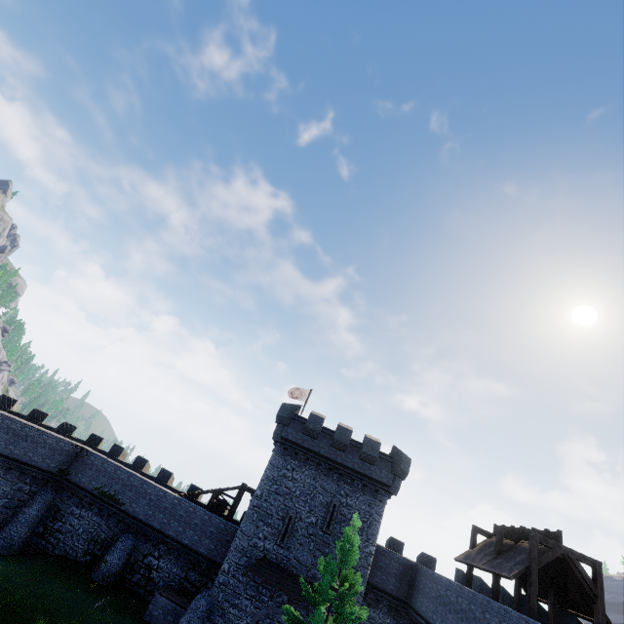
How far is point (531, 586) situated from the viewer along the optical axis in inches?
550

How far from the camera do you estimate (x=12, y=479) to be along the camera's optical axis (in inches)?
1016

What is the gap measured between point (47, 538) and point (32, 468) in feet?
18.8

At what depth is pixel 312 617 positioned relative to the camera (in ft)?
47.3

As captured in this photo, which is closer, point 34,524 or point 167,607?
point 167,607

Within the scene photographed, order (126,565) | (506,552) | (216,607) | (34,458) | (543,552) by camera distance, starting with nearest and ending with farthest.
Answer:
(543,552) → (506,552) → (216,607) → (126,565) → (34,458)

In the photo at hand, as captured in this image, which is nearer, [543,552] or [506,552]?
[543,552]

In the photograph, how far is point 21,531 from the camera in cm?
2473

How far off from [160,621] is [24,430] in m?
18.5

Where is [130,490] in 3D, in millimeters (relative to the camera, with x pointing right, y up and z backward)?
(-15800, -15546, -27109)

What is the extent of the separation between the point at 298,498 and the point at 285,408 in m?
7.04

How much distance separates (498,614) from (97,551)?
2871 cm

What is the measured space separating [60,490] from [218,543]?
14820 mm

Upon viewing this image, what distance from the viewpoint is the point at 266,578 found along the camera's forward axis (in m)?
21.5

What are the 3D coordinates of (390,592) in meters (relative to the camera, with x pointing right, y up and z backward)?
(5.95, -21.24, -23.64)

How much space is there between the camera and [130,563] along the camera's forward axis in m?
25.0

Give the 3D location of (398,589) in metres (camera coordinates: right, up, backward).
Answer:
(6.57, -21.13, -23.77)

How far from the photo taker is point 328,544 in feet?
75.8

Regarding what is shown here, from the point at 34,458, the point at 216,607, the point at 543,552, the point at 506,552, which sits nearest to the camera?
the point at 543,552

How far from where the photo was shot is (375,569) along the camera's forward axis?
24344 millimetres

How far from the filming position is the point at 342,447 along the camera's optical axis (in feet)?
84.9

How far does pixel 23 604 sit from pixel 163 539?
9.53 metres
